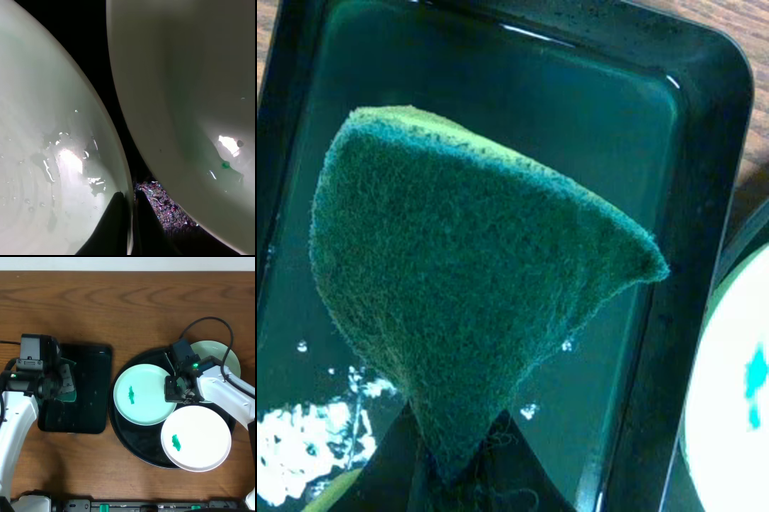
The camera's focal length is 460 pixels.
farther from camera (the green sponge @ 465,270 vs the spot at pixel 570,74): The spot at pixel 570,74
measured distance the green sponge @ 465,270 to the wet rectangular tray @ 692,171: 18.4 cm
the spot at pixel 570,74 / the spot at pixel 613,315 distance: 11.7 cm
